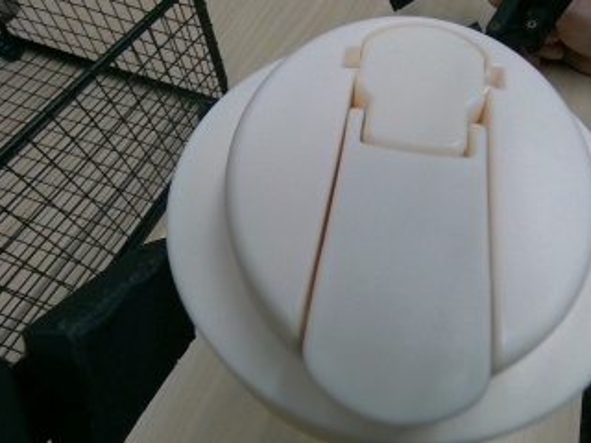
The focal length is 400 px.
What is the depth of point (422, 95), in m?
0.064
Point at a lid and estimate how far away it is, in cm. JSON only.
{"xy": [409, 244], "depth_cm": 5.1}
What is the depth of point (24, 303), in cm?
22.7
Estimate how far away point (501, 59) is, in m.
0.069
